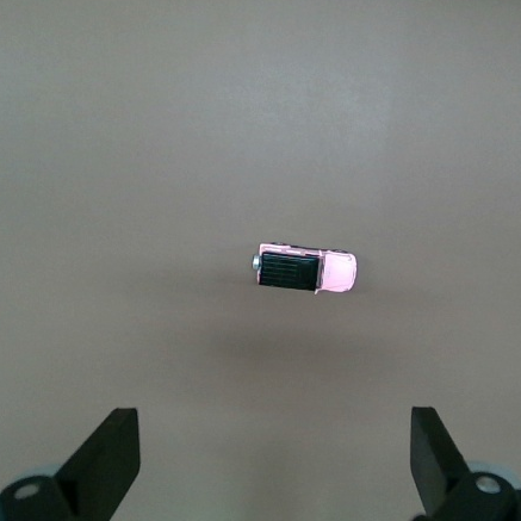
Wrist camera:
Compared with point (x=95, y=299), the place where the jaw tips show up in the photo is lower.
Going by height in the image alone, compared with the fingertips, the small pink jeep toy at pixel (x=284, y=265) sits higher.
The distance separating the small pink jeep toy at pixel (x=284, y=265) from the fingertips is 407 mm.
